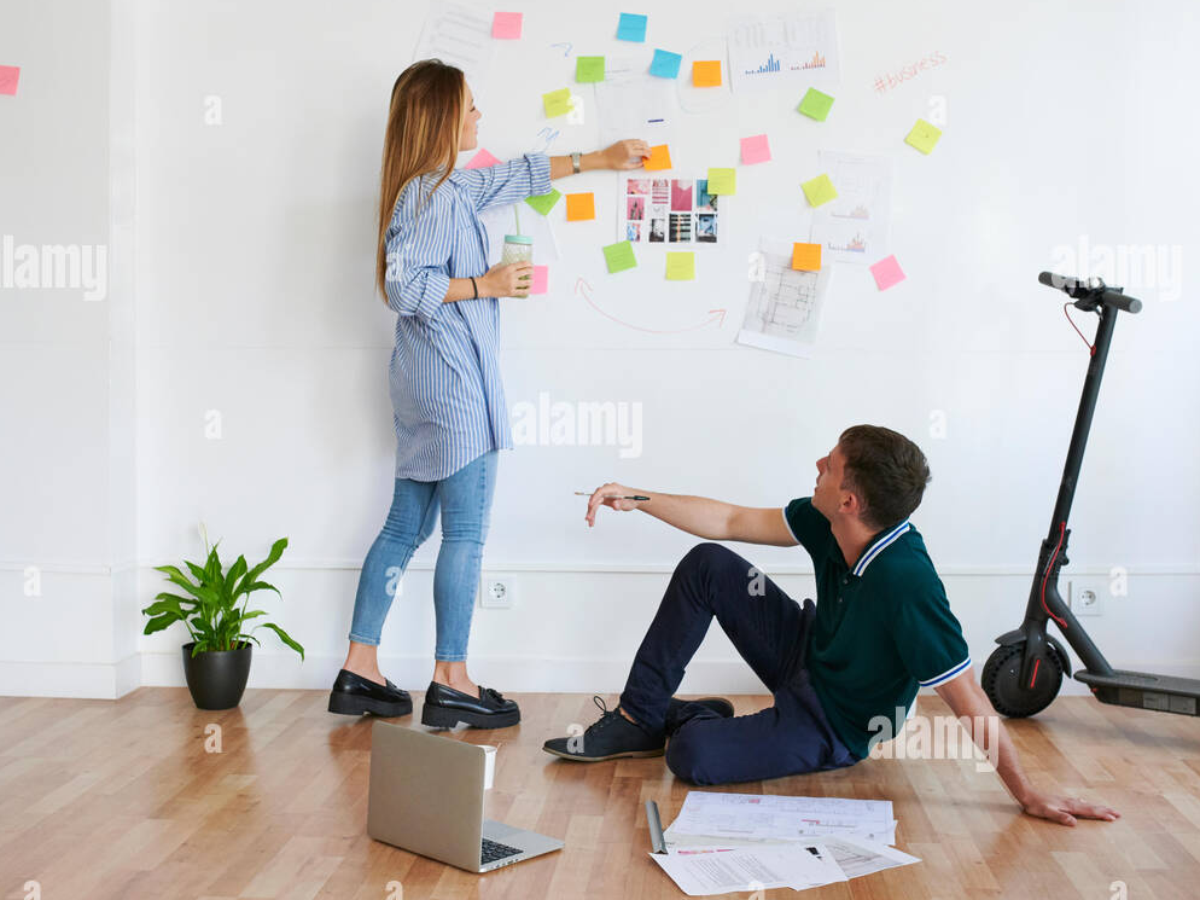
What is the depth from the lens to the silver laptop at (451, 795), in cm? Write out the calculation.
Edge pixels: (367, 798), (563, 844)
Real span across the view: about 34.5 cm
Apparent span = sqrt((563 - 367)^2 + (844 - 798)^2) = 201 px
Focal length: about 1310 px
Depth = focal length * real span / apparent span = 1310 * 34.5 / 201 = 224.9 cm
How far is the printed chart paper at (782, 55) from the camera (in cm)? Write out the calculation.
Edge pixels: (727, 50), (838, 50)
Real span across the view: about 29.4 cm
Apparent span = 838 - 727 = 111 px
Depth = focal length * real span / apparent span = 1310 * 29.4 / 111 = 347.0 cm
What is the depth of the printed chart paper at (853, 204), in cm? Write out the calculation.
Edge pixels: (850, 152), (850, 262)
Real span across the view: about 29.3 cm
Apparent span = 262 - 152 = 110 px
Depth = focal length * real span / apparent span = 1310 * 29.3 / 110 = 348.9 cm
